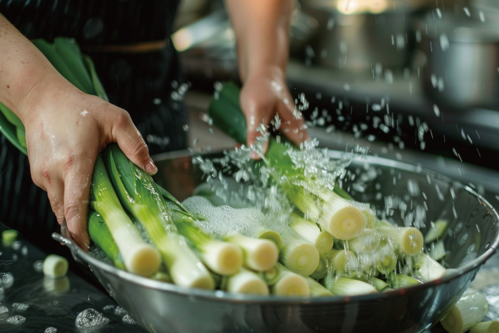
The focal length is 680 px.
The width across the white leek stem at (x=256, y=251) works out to 0.03 meters.
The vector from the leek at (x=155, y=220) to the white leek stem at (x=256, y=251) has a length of 0.11 meters.
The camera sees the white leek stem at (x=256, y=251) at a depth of 0.58 meters.
